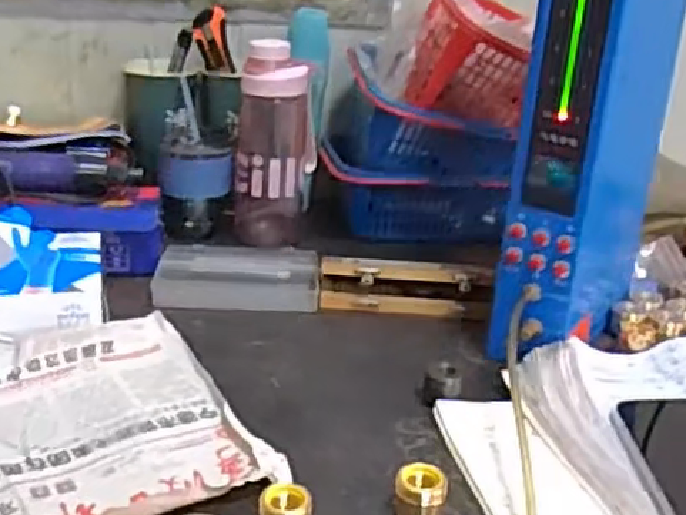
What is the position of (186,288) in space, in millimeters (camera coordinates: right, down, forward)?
(-146, 29, 834)

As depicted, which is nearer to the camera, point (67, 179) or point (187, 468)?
point (187, 468)

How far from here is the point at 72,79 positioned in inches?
40.00

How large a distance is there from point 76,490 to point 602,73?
0.460m

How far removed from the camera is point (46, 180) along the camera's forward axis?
0.848 meters

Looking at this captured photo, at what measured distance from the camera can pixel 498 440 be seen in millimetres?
656

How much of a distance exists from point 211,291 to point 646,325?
38.7 centimetres

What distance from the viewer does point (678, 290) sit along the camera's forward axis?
87.9 cm

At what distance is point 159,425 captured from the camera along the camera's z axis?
64.5 centimetres

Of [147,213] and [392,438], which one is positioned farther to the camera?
[147,213]

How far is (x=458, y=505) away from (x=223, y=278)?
1.160ft

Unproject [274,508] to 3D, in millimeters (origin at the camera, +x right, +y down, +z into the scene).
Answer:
(-42, 151, 546)

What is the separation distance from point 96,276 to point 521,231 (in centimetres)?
34.5

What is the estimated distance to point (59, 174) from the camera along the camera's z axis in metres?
0.857

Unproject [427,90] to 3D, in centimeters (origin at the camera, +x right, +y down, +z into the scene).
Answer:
(8.5, -17.0, 91.6)

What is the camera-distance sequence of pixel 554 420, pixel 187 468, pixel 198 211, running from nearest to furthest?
pixel 187 468 → pixel 554 420 → pixel 198 211

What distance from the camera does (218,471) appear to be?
0.613 metres

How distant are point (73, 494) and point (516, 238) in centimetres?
38.4

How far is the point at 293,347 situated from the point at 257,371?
51 millimetres

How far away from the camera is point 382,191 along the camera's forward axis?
1002mm

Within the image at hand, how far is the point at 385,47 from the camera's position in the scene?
97.8cm

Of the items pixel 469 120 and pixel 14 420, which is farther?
pixel 469 120

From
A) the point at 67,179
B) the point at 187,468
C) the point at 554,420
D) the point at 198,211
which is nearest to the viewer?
the point at 187,468
